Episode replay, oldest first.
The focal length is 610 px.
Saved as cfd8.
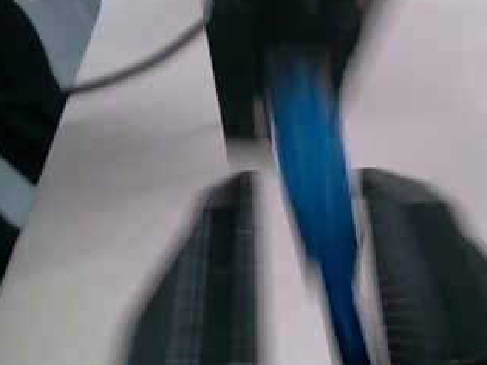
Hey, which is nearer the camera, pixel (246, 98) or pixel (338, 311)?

Pixel (338, 311)

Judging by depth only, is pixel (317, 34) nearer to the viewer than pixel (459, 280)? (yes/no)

No

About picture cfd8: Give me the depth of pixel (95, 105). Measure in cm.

~35.1 centimeters

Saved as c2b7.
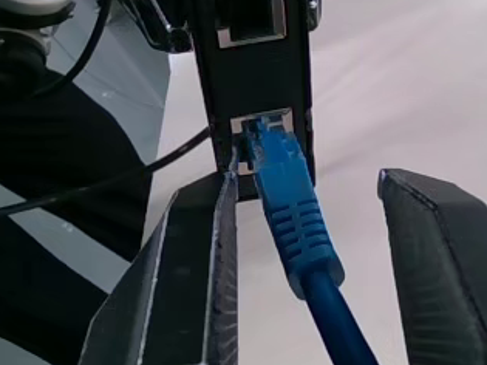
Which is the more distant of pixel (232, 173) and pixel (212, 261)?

Pixel (232, 173)

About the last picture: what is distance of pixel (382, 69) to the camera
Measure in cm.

~35.6 centimeters

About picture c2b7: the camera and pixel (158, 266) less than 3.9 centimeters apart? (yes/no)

No

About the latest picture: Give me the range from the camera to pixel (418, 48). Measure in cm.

~35.3 centimeters

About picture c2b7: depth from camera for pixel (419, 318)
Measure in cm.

~8.0 centimeters

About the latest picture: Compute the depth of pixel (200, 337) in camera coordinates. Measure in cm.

~6.1 centimeters

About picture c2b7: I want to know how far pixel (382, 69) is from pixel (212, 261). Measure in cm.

~30.7 centimeters

